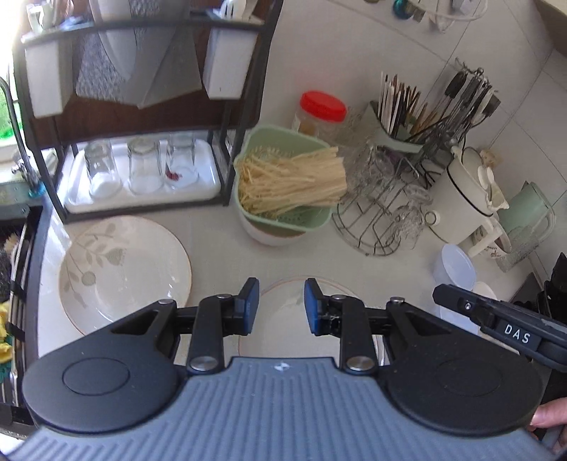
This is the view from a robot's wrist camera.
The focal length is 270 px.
Q: distance camera the black shelf rack at pixel [142, 106]
Reply in plain English.
A: Approximately 27.3 cm.
Q: the depth at the red-lidded jar at pixel [321, 113]? Reply in plain English.
A: Somewhere near 44.5 cm.
Q: Which one is farther, camera-wise: the surface at [457, 75] or the surface at [362, 16]? Reply in plain English.
A: Farther: the surface at [457, 75]
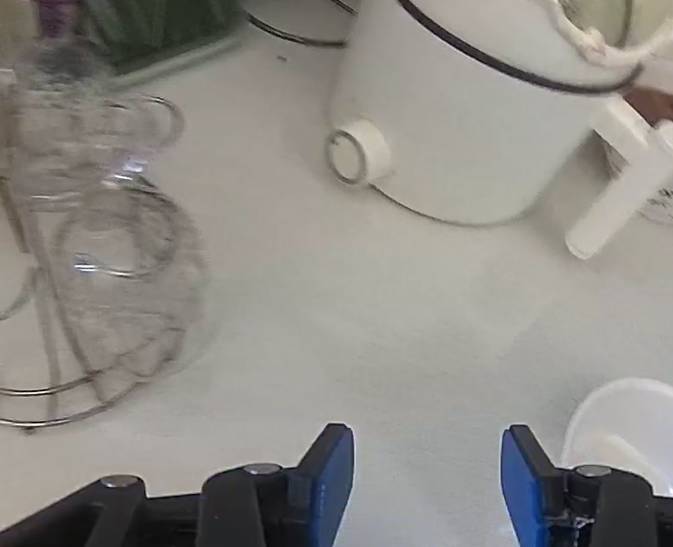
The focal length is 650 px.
Q: distance camera the bowl at pixel [646, 437]
Reply in plain English.
A: Approximately 33.8 cm.
Q: the depth at the surface at [178, 516]? Reply in plain English.
A: Somewhere near 9.5 cm.
Q: Which one is farther, camera-wise: the surface at [524, 272] or the surface at [14, 503]? Reply in plain English.
A: Farther: the surface at [524, 272]
